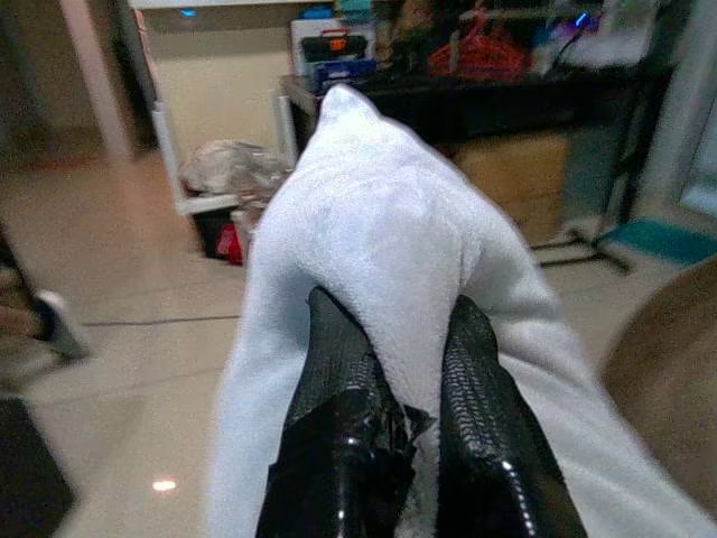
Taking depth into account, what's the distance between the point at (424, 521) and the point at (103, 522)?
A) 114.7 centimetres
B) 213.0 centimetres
A
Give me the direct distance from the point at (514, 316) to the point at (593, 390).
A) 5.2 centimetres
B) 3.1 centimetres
B
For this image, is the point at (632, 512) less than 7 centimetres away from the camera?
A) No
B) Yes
A
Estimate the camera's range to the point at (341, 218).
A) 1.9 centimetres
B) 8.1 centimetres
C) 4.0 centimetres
B
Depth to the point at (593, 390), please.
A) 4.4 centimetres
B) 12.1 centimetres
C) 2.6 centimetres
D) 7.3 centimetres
B
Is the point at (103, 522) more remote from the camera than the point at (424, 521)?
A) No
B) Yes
B
